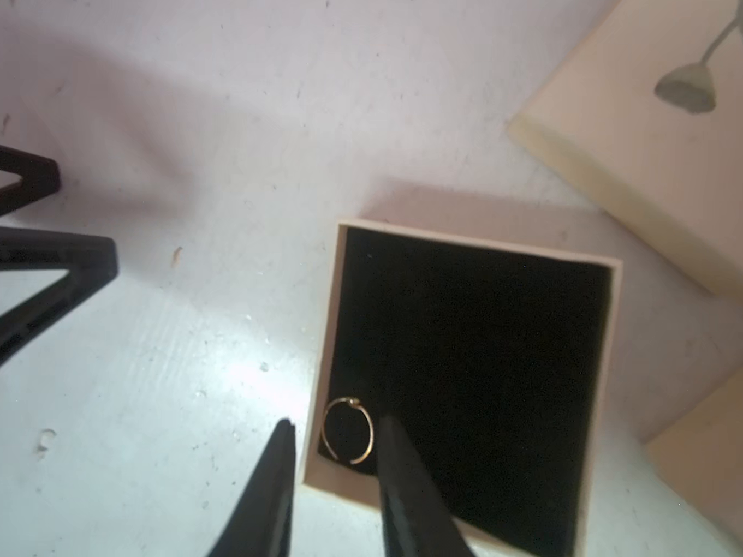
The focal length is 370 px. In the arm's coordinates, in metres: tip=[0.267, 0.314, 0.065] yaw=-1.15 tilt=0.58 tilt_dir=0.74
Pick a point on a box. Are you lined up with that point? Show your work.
Box: pixel (470, 328)
Spot straight below the gripper: (358, 395)
Gap right in the image ~ 0.038 m
Gap up in the image ~ 0.024 m
Image right, in the arm's axes = (cos(yaw), sin(yaw)) = (cos(-1.15), sin(-1.15)) = (0.408, -0.913)
Image up, in the arm's axes = (-sin(yaw), cos(yaw)) = (0.913, 0.408)
Move = gap right * image right + gap up * image up = 0.038 * (0.408, -0.913) + 0.024 * (0.913, 0.408) = (0.037, -0.025) m
Goal = tip + move = (0.267, 0.314) + (0.037, -0.025) = (0.304, 0.289) m
Length of the move = sqrt(0.037**2 + (-0.025)**2) = 0.045 m
Lined up (within 0.02 m)? 0.045 >= 0.02, so no
